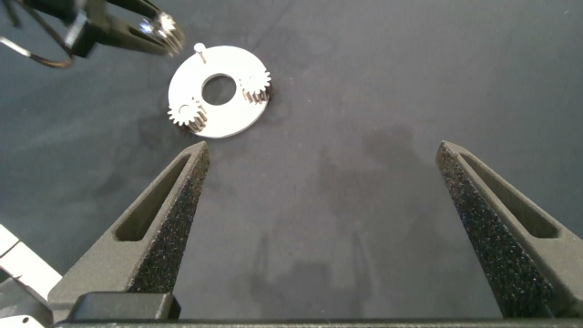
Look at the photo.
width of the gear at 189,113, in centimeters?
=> I'd say 3.9 cm.
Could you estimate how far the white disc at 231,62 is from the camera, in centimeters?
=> The camera is 41.0 cm from the white disc at 231,62.
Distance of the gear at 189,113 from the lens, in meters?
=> Depth: 0.359 m.
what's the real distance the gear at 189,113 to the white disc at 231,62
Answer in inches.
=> About 4.1 in, straight-line.
